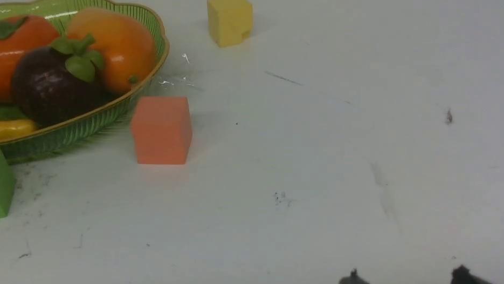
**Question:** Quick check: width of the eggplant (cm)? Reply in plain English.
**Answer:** About 7 cm.

